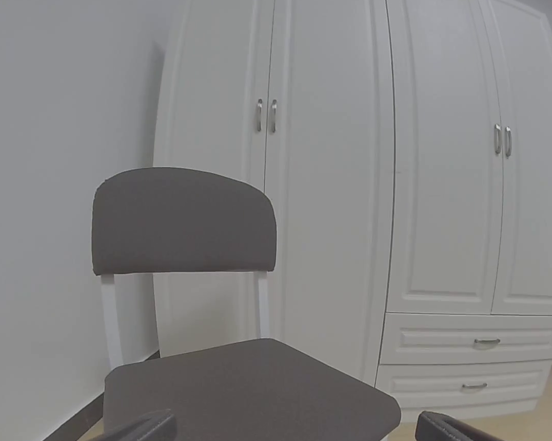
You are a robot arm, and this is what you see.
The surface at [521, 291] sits 69.1 centimeters from the camera.
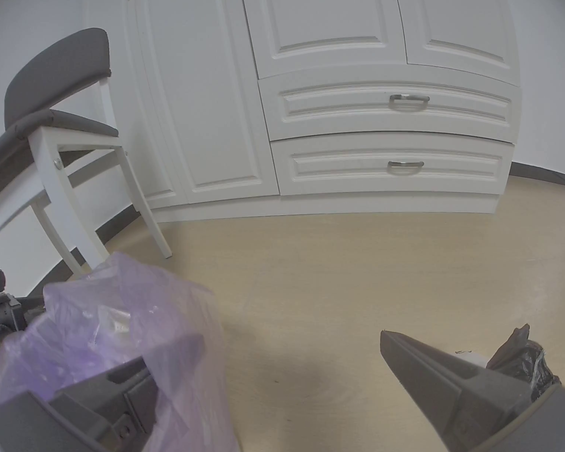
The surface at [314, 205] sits 65.4 centimeters from the camera.
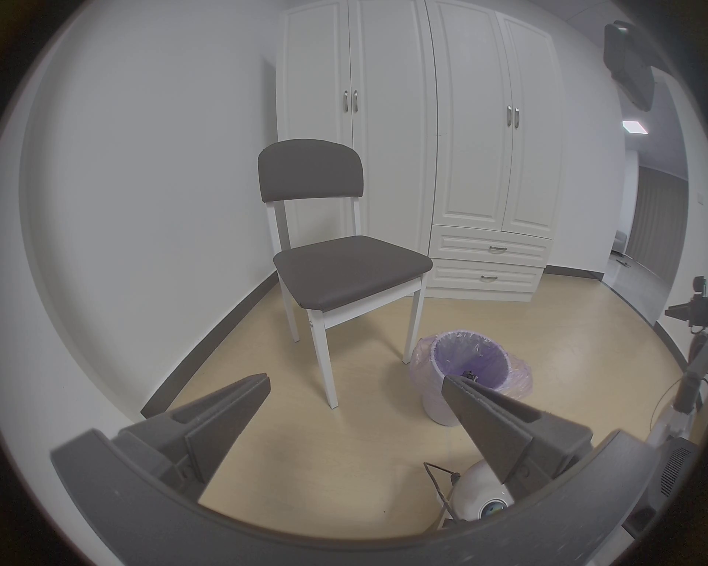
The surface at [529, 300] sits 100.0 centimeters from the camera.
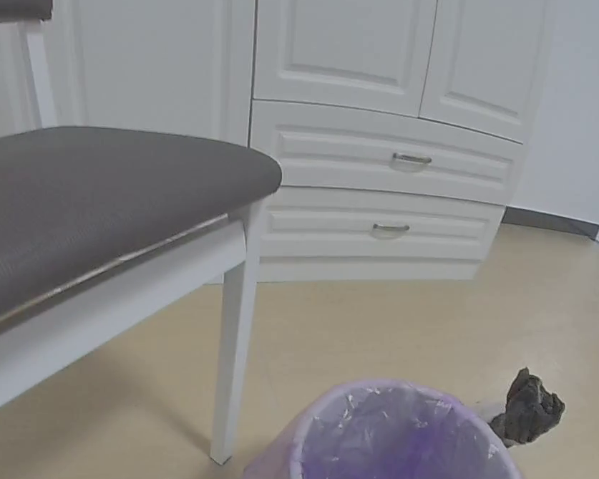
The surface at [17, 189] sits 19.3 centimeters from the camera.
